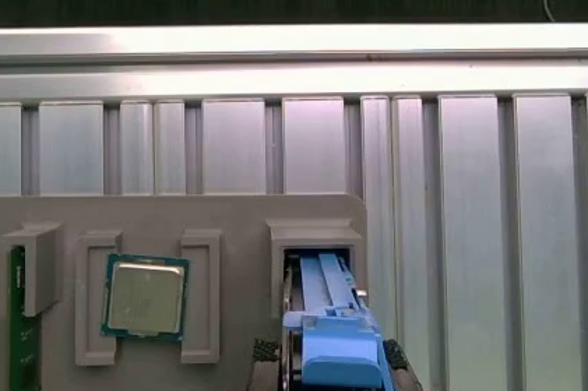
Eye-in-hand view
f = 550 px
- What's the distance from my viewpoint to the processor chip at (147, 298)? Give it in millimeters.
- Approx. 248 millimeters
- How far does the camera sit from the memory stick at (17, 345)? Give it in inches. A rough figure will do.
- Approx. 9 inches
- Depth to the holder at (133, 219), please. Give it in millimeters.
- Approx. 260 millimeters
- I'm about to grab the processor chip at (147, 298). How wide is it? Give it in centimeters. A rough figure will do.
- Approx. 4 centimeters
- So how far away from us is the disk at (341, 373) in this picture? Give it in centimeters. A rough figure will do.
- Approx. 12 centimeters
